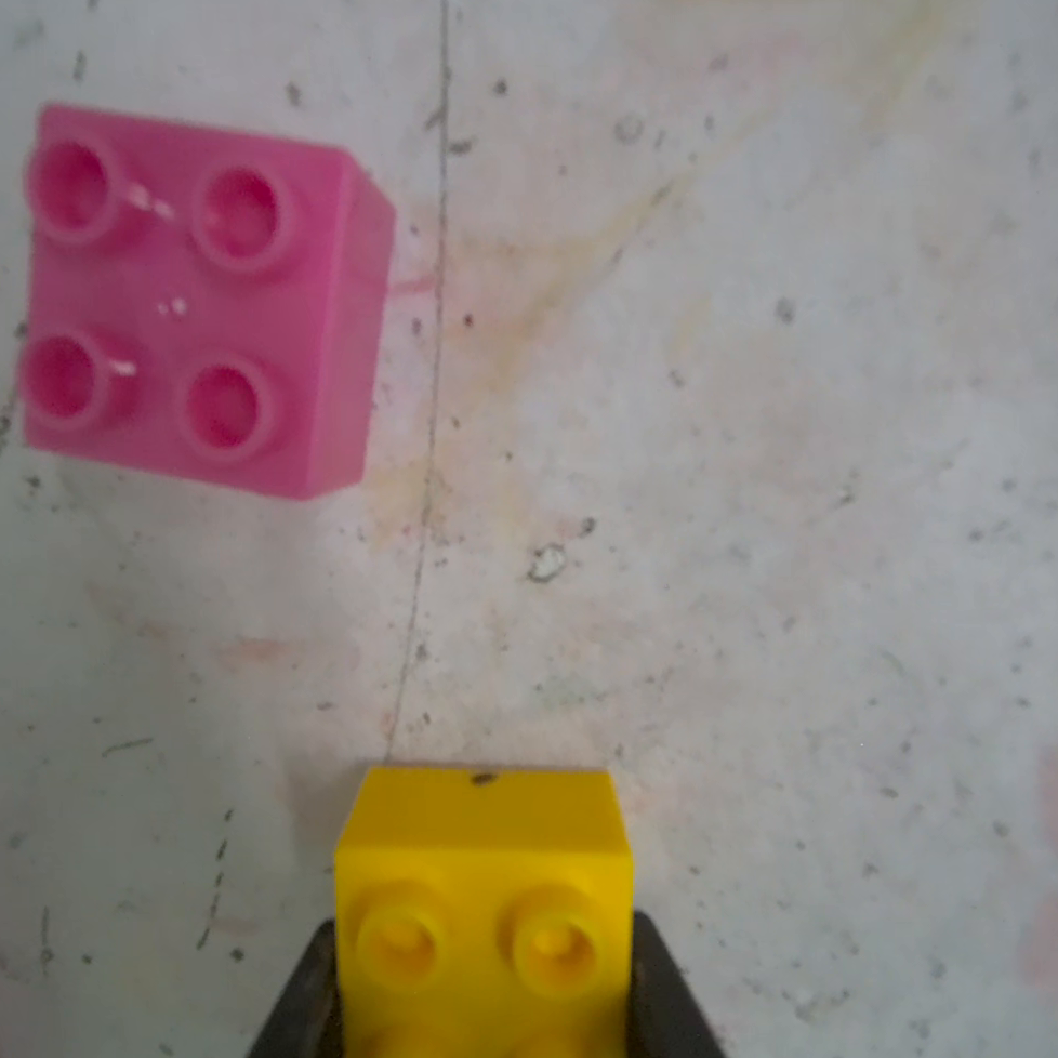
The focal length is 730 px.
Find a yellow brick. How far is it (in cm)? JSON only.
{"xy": [486, 861], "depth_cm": 7.7}
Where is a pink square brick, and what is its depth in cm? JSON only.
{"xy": [211, 239], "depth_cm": 6.6}
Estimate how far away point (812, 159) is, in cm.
8.1
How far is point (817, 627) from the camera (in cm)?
8.9
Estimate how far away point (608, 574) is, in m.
0.091
